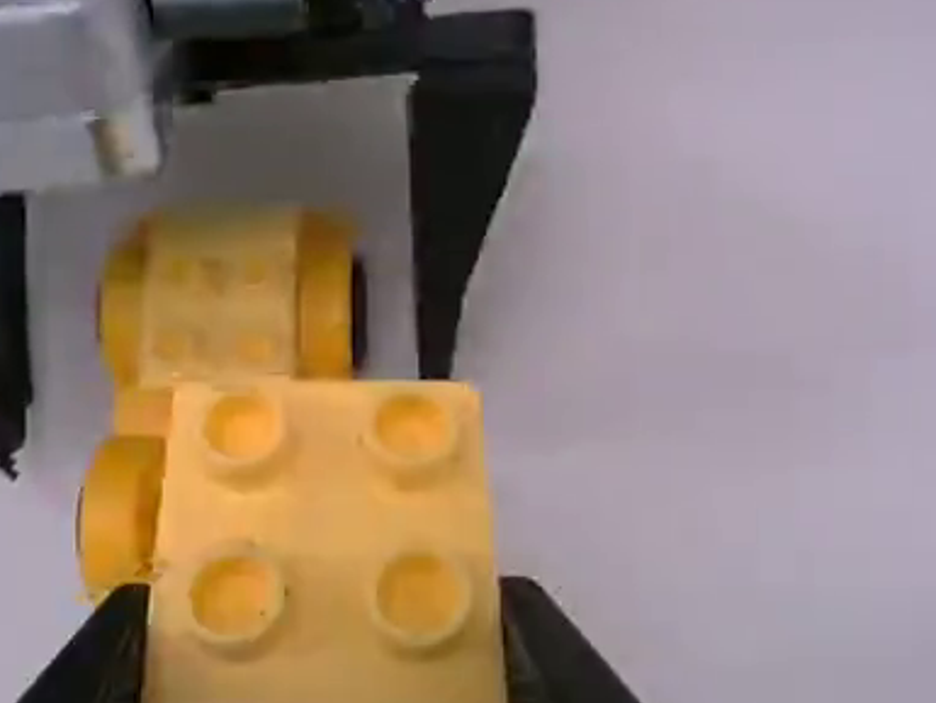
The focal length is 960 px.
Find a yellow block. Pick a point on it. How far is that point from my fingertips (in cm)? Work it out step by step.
Where the fingertips would meet: at (338, 636), depth ~ 9.5 cm
Yellow block: at (324, 687), depth ~ 8.2 cm
Ahead = object depth - fingertip depth = 8.2 - 9.5 = -1.3 cm
Right of the fingertips ~ -0.1 cm
Down from the fingertips ~ 0.0 cm
Straight-line distance = sqrt(ahead**2 + right**2 + down**2) = sqrt((-1.3)**2 + (-0.1)**2 + 0.0**2) = 1.3 cm
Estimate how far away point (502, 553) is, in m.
0.22
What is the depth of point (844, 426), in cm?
22.8
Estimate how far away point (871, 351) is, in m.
0.23
